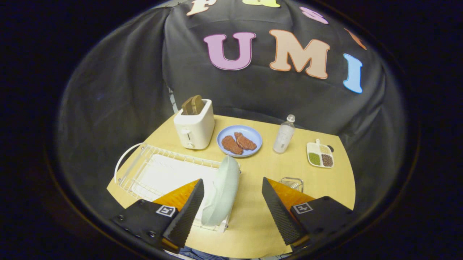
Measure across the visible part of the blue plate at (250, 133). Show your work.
Actual size ≈ 20.5 cm
Edges: (217, 141), (262, 141)
Size in pixels = 262 − 217 = 45 px
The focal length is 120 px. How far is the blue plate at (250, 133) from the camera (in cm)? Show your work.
Depth = focal length × actual size / size in pixels = 120 × 20.5 / 45 = 54.7 cm
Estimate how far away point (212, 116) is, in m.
0.56
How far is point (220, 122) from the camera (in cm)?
67.3
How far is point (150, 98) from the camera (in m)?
0.64
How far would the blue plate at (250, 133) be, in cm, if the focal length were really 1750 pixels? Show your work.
Depth = focal length × actual size / size in pixels = 1750 × 20.5 / 45 = 797.2 cm
